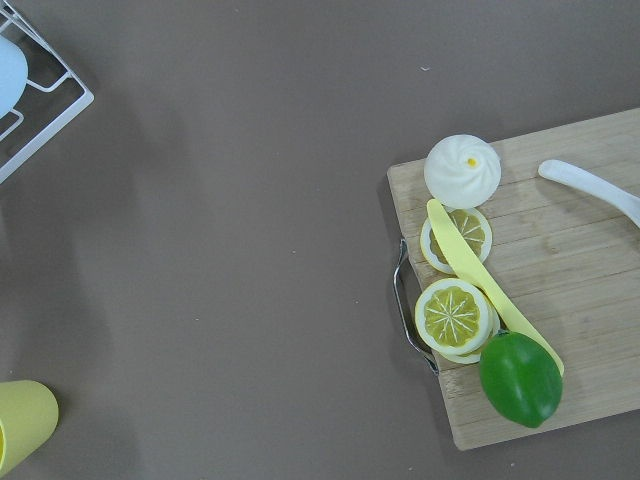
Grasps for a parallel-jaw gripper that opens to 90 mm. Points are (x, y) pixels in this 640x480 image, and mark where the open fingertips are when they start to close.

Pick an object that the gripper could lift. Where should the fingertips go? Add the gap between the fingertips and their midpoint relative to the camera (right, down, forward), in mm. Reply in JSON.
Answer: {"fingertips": [[406, 315], [515, 291]], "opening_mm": 90, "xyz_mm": [113, 49, 376]}

